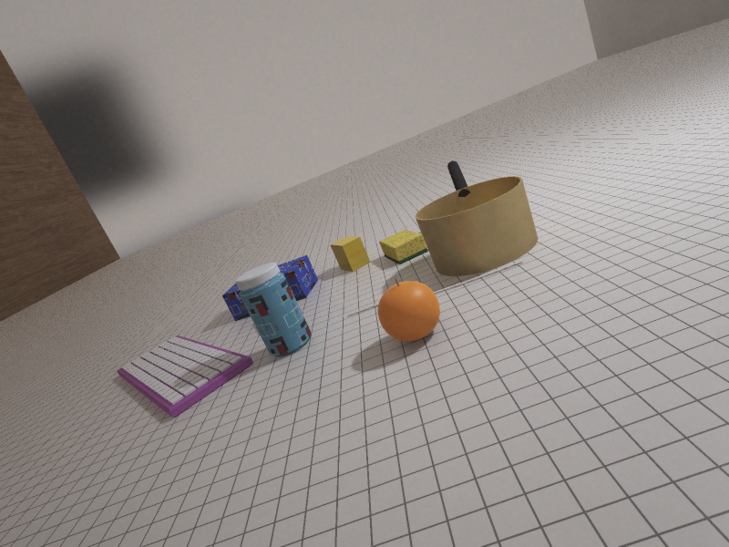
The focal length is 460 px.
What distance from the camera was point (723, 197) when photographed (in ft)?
1.94

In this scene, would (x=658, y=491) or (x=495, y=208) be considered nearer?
(x=658, y=491)

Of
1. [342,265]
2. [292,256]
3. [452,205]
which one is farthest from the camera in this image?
[292,256]

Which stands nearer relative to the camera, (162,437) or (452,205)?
(162,437)

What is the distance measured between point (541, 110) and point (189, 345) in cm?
218.5

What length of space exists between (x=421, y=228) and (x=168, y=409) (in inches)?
17.40

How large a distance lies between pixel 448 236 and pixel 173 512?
472 millimetres

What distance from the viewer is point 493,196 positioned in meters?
0.78

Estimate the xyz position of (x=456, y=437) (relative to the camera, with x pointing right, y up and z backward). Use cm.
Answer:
(7.4, -13.1, -37.3)

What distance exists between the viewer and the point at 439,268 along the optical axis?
0.73 meters

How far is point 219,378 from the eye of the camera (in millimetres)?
657

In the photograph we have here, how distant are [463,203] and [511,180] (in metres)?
0.10

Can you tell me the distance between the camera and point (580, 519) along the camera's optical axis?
0.27 m

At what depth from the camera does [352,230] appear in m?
1.37

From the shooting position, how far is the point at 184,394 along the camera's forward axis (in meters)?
0.64

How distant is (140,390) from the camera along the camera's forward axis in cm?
74.9

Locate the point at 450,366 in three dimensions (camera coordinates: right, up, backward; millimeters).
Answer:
(88, -94, -474)
